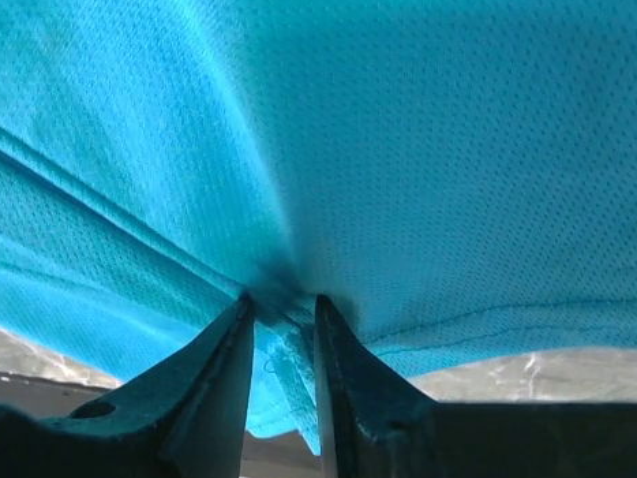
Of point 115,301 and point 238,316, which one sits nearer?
point 238,316

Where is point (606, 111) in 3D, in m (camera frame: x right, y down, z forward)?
(0.046, -0.020, 0.087)

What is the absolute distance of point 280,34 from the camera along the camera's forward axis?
8.4 centimetres

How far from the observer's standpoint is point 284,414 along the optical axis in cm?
17.8

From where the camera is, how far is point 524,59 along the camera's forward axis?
0.083 m

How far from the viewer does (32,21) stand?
90 mm

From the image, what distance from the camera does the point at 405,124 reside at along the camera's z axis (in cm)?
9.5

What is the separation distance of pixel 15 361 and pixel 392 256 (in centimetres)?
21.3

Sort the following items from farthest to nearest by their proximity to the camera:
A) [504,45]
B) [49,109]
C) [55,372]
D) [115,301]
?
[55,372]
[115,301]
[49,109]
[504,45]

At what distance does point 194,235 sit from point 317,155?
0.136 feet

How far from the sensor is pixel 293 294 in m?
0.137

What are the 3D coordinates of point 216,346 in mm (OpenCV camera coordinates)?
(-21, 21, 107)

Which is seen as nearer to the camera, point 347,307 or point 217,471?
point 217,471

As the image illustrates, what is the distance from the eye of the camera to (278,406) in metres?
0.175

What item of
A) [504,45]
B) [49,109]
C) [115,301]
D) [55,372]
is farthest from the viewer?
[55,372]

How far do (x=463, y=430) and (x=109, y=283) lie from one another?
0.127 metres

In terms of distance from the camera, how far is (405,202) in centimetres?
10.9

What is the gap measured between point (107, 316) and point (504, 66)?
131 millimetres

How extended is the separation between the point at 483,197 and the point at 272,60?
0.156 ft

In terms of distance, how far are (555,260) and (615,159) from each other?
0.089ft

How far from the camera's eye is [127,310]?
153 millimetres

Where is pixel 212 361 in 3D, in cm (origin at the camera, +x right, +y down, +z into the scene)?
(-2.0, 2.3, 9.8)

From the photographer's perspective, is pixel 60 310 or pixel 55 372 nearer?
pixel 60 310
